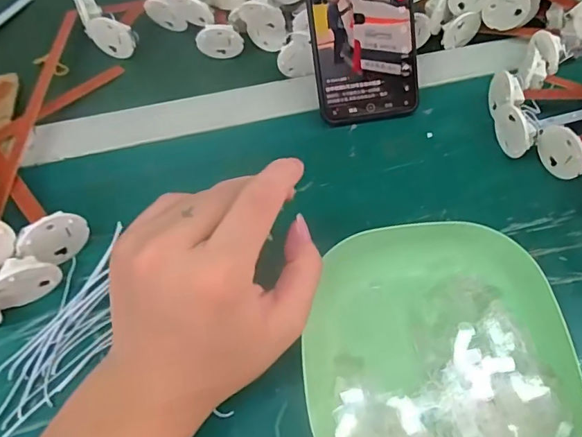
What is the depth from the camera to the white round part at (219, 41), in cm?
41.9
